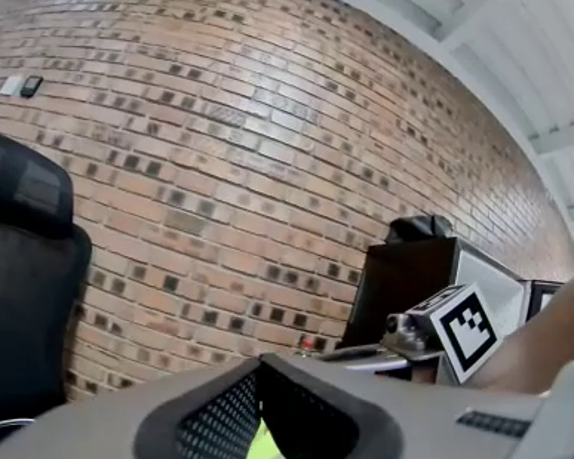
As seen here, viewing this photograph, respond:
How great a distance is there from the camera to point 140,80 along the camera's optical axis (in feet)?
1.905

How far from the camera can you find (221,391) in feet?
0.226

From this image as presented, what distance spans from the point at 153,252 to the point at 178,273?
0.309ft

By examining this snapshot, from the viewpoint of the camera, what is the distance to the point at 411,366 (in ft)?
0.520

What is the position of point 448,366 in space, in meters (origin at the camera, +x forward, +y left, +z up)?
(0.148, -0.137, -0.109)

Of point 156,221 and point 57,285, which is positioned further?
point 156,221

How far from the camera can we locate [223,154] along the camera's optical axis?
2.113 feet

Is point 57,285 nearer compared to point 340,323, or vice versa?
point 57,285

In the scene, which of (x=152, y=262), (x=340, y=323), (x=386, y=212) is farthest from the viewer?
(x=386, y=212)

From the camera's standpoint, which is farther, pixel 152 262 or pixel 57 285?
pixel 152 262

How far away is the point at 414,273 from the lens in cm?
52.8

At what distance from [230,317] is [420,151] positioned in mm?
998

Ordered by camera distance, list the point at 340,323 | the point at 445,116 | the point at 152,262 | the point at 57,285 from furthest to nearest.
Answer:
1. the point at 445,116
2. the point at 340,323
3. the point at 152,262
4. the point at 57,285

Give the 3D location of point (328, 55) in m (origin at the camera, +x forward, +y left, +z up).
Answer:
(0.813, -0.189, 0.722)

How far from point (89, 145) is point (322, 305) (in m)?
0.899

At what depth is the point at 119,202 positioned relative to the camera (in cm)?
53.8

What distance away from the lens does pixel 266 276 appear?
0.649m

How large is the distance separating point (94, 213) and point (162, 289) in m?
0.307

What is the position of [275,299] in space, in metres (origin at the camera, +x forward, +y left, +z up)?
(0.650, 0.033, -0.211)

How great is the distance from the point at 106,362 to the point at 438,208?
1359mm

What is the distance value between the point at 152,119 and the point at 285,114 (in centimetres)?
43.2

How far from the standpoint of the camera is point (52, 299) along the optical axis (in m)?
0.345

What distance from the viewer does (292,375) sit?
84mm
